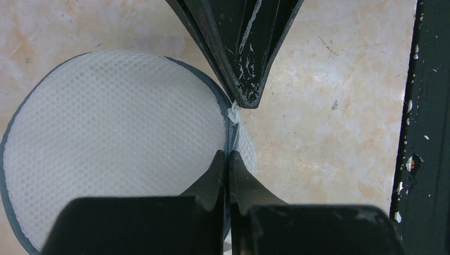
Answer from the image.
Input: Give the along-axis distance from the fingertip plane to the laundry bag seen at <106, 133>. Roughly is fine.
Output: 14 millimetres.
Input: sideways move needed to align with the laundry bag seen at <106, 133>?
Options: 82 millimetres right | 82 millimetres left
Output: 82 millimetres left
